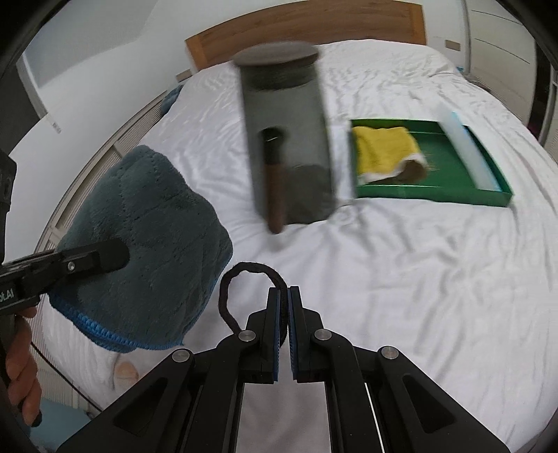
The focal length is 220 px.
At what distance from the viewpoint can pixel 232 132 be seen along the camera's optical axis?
481mm

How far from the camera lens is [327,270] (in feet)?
0.729

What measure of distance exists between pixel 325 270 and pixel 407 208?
133mm

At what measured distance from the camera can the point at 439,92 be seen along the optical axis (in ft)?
1.437

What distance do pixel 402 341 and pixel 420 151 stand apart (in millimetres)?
310

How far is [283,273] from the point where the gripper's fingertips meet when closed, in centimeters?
10.3

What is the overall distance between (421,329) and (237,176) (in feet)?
1.141

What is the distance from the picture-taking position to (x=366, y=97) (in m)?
0.450

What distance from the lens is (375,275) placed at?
205mm

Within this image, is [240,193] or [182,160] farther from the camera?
[182,160]

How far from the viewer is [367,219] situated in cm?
24.6

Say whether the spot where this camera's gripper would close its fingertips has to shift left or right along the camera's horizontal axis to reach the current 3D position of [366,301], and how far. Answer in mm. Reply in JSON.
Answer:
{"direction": "right", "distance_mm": 80}

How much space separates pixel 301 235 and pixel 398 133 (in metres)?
0.272

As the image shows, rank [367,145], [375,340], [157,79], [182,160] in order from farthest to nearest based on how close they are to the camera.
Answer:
[157,79] → [182,160] → [367,145] → [375,340]

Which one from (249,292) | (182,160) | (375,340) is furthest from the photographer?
(182,160)

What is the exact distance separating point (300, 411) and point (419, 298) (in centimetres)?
15.5

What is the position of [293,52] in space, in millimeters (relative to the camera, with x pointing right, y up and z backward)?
(9, 150, -129)

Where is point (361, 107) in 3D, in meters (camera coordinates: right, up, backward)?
(0.185, 0.299, -0.417)

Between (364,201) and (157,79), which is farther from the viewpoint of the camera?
(157,79)

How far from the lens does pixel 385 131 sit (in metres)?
0.335

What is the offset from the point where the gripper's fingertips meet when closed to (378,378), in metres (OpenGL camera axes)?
(0.032, -0.012, 0.073)

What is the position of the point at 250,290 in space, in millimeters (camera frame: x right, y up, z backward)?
(-34, -59, -229)

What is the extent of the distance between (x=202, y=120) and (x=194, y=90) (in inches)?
23.97

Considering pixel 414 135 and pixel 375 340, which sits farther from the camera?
pixel 414 135

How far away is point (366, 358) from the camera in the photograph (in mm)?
65

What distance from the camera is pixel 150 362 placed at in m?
0.198

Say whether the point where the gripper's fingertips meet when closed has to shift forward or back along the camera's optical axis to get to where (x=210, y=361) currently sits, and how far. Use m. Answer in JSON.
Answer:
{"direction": "back", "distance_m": 0.065}
